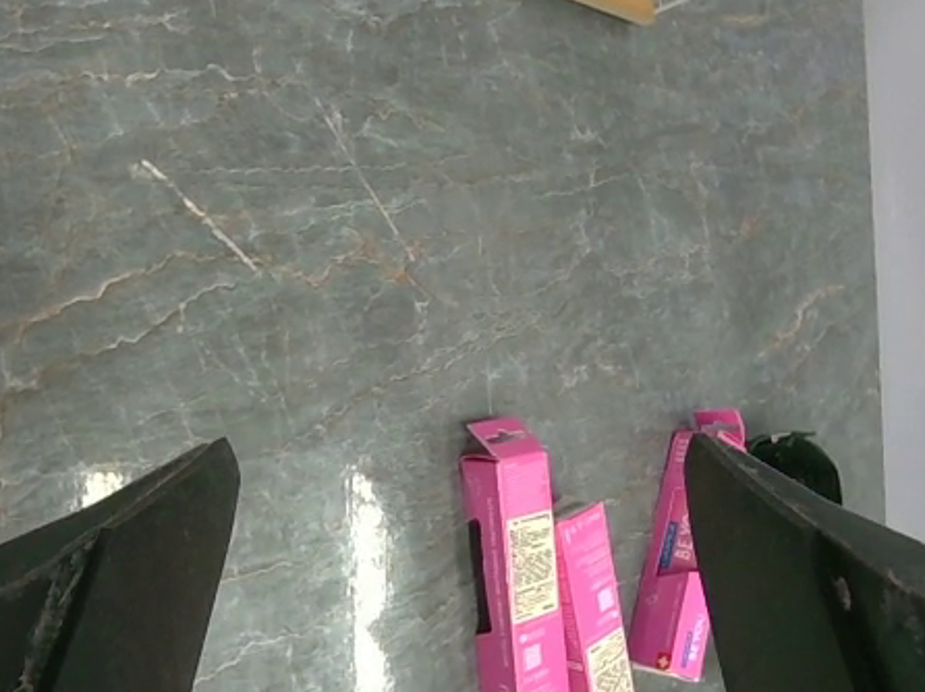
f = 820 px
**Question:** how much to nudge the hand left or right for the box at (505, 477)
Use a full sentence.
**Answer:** The off-center distance of the box at (505, 477) from the gripper centerline is 2.1 centimetres to the right.

